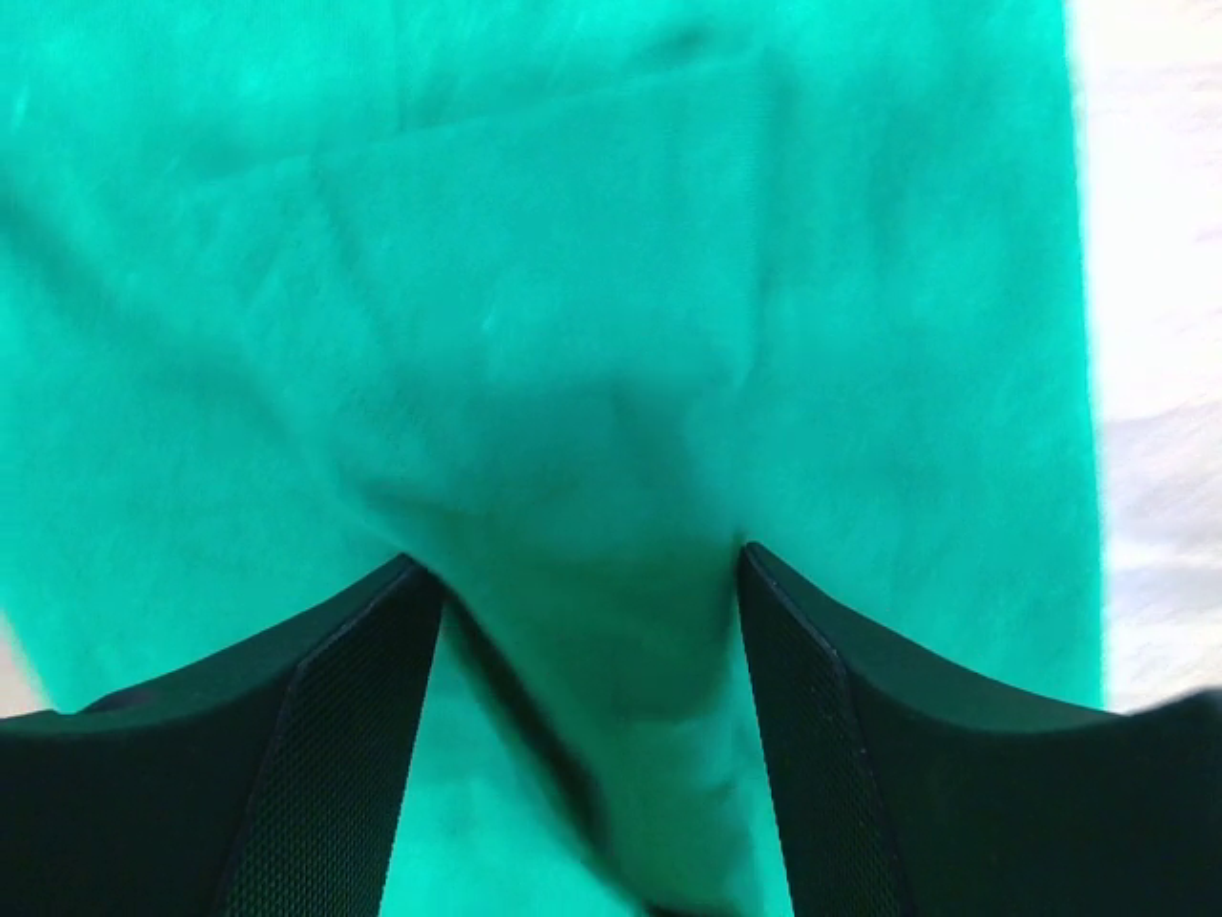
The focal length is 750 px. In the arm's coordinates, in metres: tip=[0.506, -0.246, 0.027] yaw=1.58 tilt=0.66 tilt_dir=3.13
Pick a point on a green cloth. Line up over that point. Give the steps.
Green cloth: pixel (554, 300)
Where the gripper would land: (587, 550)
Gap right in the picture ≈ -0.006 m
Gap up in the picture ≈ 0.049 m
Picture right, in the arm's axes = (cos(yaw), sin(yaw)) = (cos(1.58), sin(1.58)) = (-0.009, 1.000)
Picture up, in the arm's axes = (-sin(yaw), cos(yaw)) = (-1.000, -0.009)
Move = gap right × picture right + gap up × picture up = -0.006 × (-0.009, 1.000) + 0.049 × (-1.000, -0.009) = (-0.049, -0.006) m
New position = tip + move = (0.506, -0.246) + (-0.049, -0.006) = (0.457, -0.252) m
Distance to move = √((-0.049)² + (-0.006)²) = 0.049 m
Lined up before moving (within 0.02 m)? 0.049 ≥ 0.02, so no
